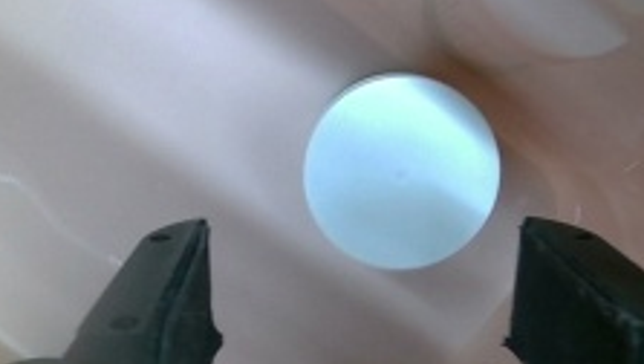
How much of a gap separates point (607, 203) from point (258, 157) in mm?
100

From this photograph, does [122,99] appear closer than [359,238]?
No

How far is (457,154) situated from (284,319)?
8.9 centimetres

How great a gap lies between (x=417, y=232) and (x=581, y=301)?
0.159 ft

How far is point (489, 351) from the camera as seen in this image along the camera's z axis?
184 millimetres

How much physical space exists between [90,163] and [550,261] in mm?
139

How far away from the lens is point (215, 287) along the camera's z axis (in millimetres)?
190

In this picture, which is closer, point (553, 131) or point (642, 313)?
point (642, 313)

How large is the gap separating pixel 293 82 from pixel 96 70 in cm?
5.7

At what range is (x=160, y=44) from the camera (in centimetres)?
18.0

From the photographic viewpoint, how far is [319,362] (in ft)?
0.630

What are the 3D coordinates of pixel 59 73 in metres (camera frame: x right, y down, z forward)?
(-0.076, -0.031, 0.182)

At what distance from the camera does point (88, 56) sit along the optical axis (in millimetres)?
181

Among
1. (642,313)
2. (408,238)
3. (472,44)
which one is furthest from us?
(472,44)

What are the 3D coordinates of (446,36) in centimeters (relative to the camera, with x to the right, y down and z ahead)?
(3.4, -3.9, 17.5)

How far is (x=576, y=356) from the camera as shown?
8.4 cm

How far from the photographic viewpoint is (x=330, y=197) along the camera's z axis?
0.423ft

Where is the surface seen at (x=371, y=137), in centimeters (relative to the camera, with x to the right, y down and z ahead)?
(1.0, -0.9, 12.7)

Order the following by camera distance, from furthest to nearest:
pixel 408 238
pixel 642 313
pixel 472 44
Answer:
1. pixel 472 44
2. pixel 408 238
3. pixel 642 313

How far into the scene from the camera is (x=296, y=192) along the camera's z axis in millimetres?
184

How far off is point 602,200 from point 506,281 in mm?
35

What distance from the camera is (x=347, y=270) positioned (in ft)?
0.615

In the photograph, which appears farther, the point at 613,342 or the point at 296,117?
the point at 296,117
